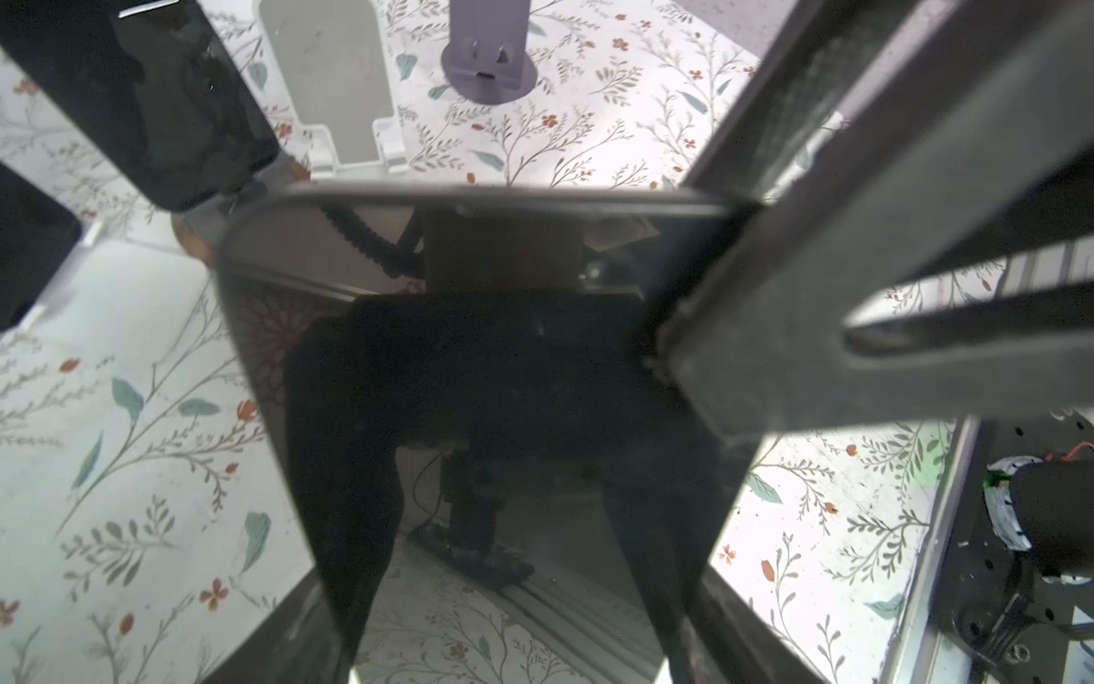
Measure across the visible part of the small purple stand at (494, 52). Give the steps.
True size ≈ 6.4 cm
Opposite edges: (443, 52), (525, 52)
Apparent size = 525 - 443 = 82 px
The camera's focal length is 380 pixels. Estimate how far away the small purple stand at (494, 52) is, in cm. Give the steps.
Depth = focal length · true size / apparent size = 380 · 6.4 / 82 = 29.7 cm
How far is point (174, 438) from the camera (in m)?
0.217
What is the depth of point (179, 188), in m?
0.200
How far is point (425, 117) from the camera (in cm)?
31.6
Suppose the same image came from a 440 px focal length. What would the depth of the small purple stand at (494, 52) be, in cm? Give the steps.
Depth = focal length · true size / apparent size = 440 · 6.4 / 82 = 34.3 cm
